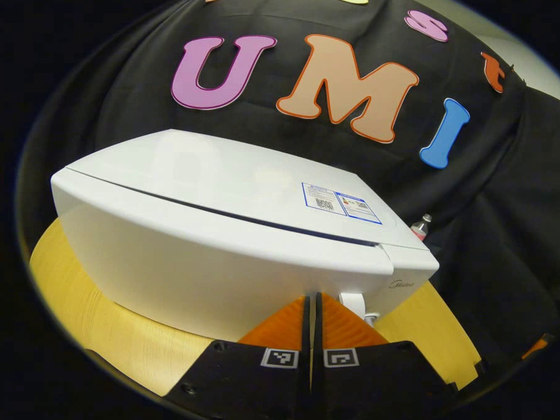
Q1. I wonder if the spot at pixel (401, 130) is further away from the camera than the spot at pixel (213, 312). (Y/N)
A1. Y.

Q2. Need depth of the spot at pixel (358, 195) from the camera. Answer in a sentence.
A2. Along the camera's viewing axis, the spot at pixel (358, 195) is 23.4 cm out.

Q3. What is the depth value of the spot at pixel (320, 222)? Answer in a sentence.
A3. The distance between the lens and the spot at pixel (320, 222) is 14.8 cm.

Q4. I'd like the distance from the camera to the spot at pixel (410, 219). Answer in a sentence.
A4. Judging by eye, the spot at pixel (410, 219) is 57.4 cm from the camera.

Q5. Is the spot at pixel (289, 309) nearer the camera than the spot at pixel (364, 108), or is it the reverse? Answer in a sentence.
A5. The nearer to the camera, of the spot at pixel (289, 309) and the spot at pixel (364, 108), is the spot at pixel (289, 309).

